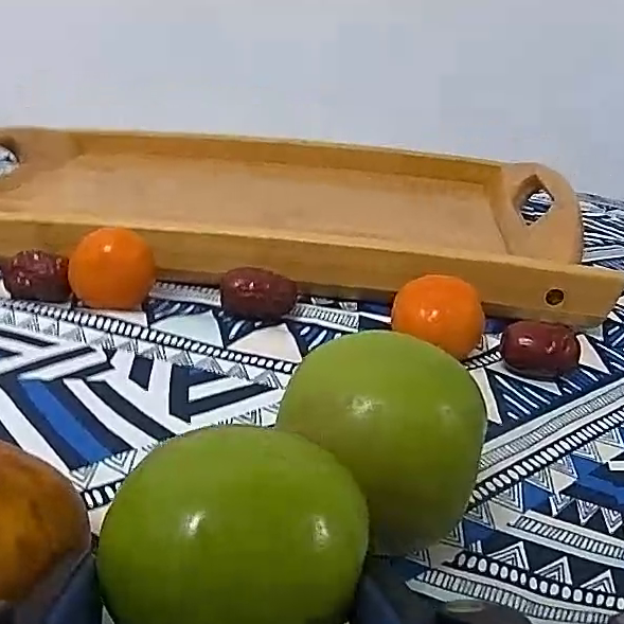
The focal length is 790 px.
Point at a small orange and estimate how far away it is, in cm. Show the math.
Location: (438, 310)
Edge pixels: (398, 291), (484, 329)
Apparent span = sqrt((484 - 398)^2 + (329 - 291)^2) = 94 px
True span: about 3.5 cm
Distance = focal length * true span / apparent span = 790 * 3.5 / 94 = 29.4 cm
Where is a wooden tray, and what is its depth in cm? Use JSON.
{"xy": [408, 215], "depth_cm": 44.5}
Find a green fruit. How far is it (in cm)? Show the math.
Location: (232, 545)
Edge pixels: (104, 516), (353, 593)
Apparent span = sqrt((353 - 104)^2 + (593 - 516)^2) = 261 px
True span: about 4.4 cm
Distance = focal length * true span / apparent span = 790 * 4.4 / 261 = 13.3 cm
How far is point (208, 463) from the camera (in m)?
0.130
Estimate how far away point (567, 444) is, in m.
0.247
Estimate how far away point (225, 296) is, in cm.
31.5
